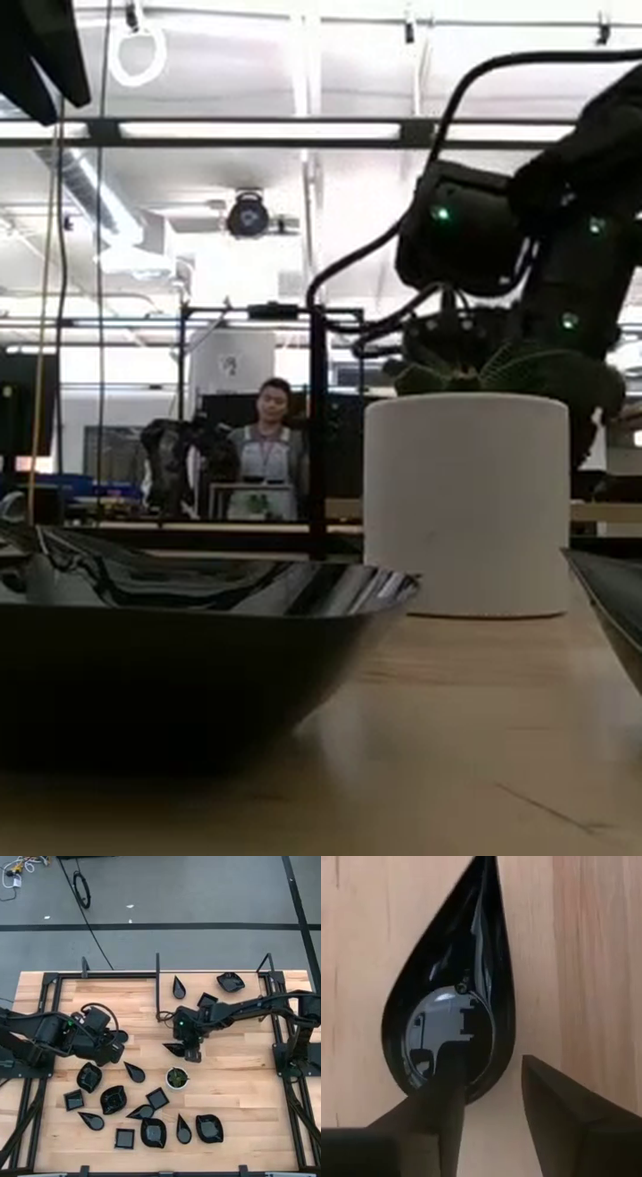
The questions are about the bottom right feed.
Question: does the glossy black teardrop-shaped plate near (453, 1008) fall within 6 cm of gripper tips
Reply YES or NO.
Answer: YES.

